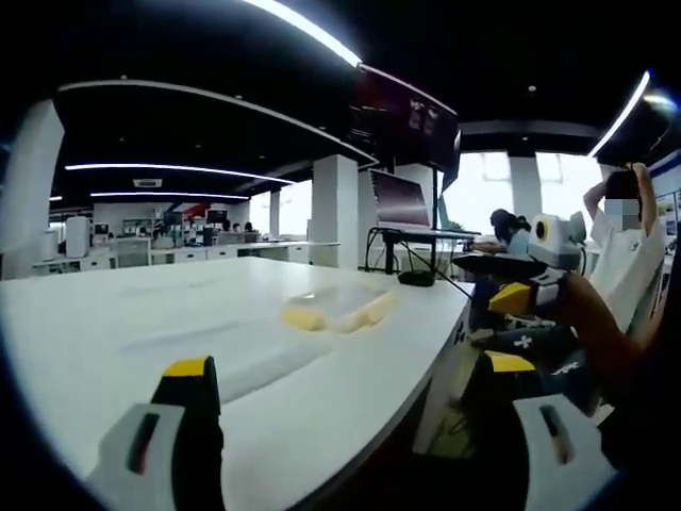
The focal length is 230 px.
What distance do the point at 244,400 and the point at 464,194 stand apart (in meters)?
4.886

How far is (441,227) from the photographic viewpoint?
4.951ft

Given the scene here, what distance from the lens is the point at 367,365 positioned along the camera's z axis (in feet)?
0.668

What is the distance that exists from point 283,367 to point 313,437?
9.5 centimetres

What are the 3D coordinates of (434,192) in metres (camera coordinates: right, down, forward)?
(0.652, -0.456, 1.525)

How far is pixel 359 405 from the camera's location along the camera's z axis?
144 millimetres

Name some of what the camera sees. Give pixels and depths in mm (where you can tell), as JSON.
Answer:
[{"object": "person", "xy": [628, 250]}, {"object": "clear plastic storage box", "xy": [335, 308]}, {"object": "laptop", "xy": [410, 204], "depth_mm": 955}, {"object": "white table", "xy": [128, 330]}]

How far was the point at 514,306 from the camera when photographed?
173mm

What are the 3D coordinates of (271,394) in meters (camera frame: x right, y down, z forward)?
(-0.061, 0.115, 0.151)

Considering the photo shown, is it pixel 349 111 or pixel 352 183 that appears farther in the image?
pixel 352 183

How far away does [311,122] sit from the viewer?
3127mm

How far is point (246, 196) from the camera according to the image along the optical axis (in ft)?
18.375

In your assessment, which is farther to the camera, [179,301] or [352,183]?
[352,183]

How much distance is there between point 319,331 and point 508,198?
4.736 m

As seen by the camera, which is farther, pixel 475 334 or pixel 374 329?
pixel 475 334

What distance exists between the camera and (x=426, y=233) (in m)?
0.660

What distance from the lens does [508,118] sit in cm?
244.8

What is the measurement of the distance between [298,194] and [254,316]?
18.097 ft
